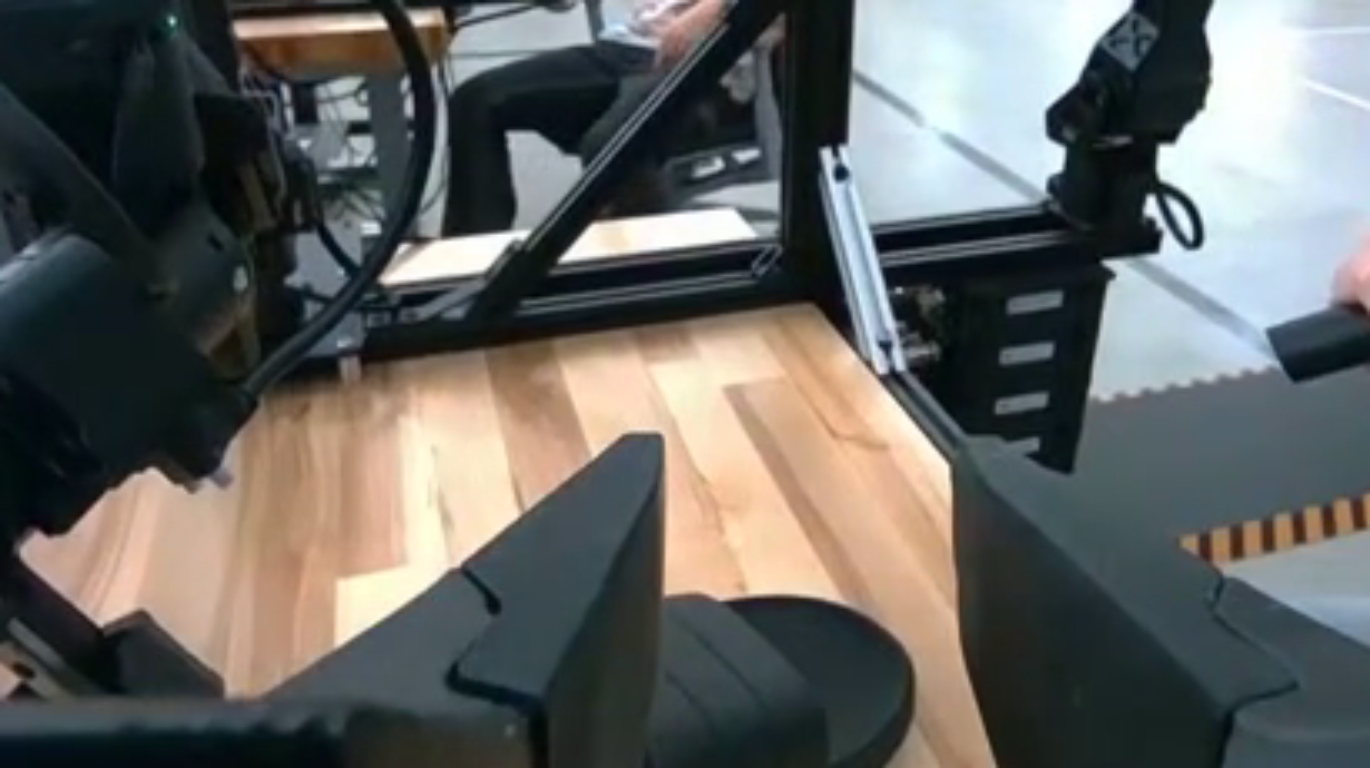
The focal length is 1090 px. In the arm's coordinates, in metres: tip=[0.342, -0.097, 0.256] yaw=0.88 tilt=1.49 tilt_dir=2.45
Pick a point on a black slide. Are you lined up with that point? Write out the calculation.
Black slide: pixel (780, 706)
Going straight down, the gripper lands: below the picture
Gap right in the picture ≈ 0.005 m
Gap up in the picture ≈ 0.192 m
Picture right, in the arm's axes = (cos(yaw), sin(yaw)) = (cos(0.88), sin(0.88)) = (0.637, 0.771)
Picture up, in the arm's axes = (-sin(yaw), cos(yaw)) = (-0.771, 0.637)
Move = gap right × picture right + gap up × picture up = 0.005 × (0.637, 0.771) + 0.192 × (-0.771, 0.637) = (-0.145, 0.126) m
New position = tip + move = (0.342, -0.097) + (-0.145, 0.126) = (0.197, 0.029) m
Distance to move = √((-0.145)² + 0.126²) = 0.192 m
Lined up (within 0.02 m)? 0.192 ≥ 0.02, so no
